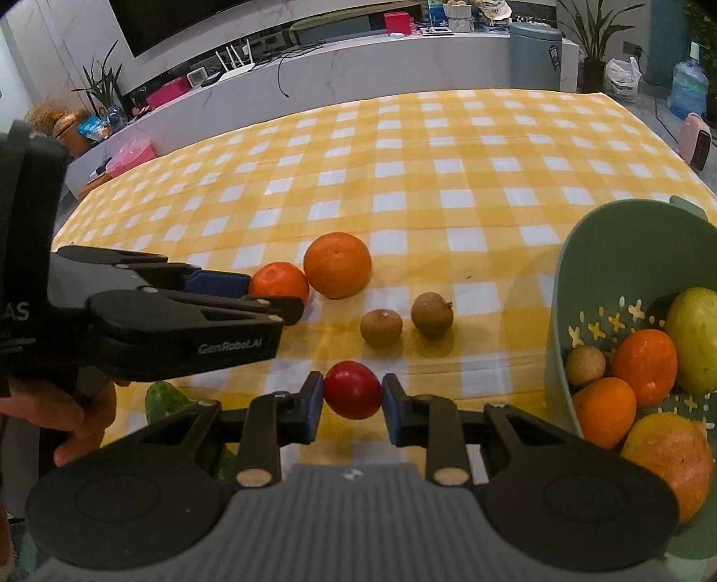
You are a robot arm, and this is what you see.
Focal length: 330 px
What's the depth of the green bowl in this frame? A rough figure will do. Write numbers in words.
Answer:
Seventeen centimetres.
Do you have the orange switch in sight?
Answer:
No.
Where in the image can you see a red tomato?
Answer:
(352,389)
